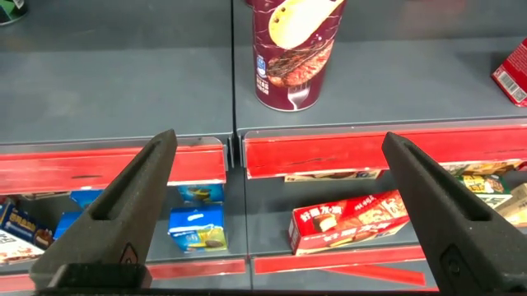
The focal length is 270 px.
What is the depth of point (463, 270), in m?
0.073
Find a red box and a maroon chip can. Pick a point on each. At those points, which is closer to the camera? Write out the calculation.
Red box: pixel (330, 225), depth ≈ 46.5 cm
Maroon chip can: pixel (295, 27), depth ≈ 18.4 cm
Comparison: 18.4 < 46.5
Answer: maroon chip can
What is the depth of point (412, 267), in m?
0.797
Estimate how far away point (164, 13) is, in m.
0.375
